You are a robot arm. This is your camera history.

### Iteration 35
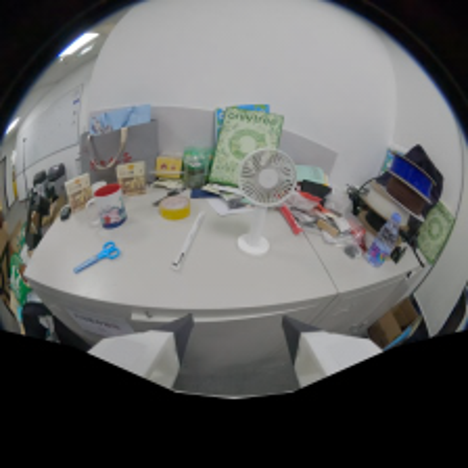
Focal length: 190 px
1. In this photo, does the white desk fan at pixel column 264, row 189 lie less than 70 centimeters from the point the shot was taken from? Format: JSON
{"estimate": true}
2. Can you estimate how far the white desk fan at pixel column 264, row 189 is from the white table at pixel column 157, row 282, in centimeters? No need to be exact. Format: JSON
{"estimate_cm": 25}
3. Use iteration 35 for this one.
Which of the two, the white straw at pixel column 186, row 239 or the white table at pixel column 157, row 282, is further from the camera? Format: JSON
{"estimate": "white straw"}
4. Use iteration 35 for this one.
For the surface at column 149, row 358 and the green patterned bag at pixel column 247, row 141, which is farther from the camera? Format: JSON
{"estimate": "green patterned bag at pixel column 247, row 141"}

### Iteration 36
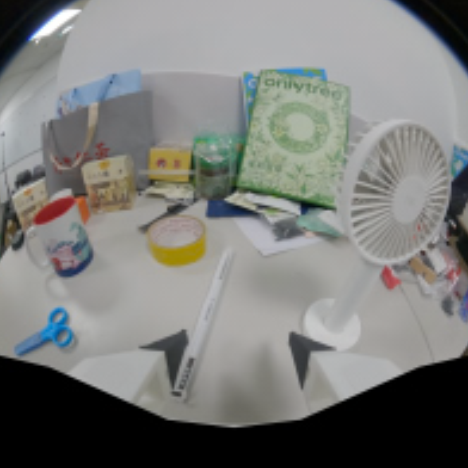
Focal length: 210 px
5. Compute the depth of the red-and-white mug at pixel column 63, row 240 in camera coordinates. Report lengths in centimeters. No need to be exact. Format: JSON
{"estimate_cm": 20}
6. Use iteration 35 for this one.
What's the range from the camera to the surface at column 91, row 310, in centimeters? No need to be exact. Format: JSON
{"estimate_cm": 26}
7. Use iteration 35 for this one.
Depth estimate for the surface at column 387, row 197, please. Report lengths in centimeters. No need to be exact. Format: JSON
{"estimate_cm": 36}
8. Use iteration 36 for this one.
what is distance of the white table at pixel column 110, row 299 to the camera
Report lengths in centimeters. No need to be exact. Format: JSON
{"estimate_cm": 21}
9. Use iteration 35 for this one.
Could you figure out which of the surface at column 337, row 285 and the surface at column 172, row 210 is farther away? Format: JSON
{"estimate": "surface at column 172, row 210"}
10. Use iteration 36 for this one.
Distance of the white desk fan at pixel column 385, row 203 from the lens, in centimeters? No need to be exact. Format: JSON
{"estimate_cm": 10}
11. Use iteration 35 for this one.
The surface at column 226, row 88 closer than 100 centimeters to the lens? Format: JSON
{"estimate": true}
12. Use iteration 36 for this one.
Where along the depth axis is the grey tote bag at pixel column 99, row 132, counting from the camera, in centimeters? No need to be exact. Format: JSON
{"estimate_cm": 32}
